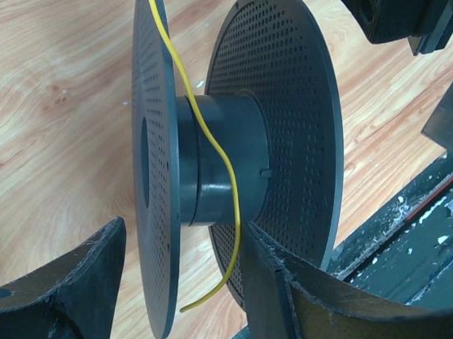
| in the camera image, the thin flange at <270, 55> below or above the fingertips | above |
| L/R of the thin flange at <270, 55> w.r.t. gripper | right |
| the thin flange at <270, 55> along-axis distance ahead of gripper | 3.0 inches |
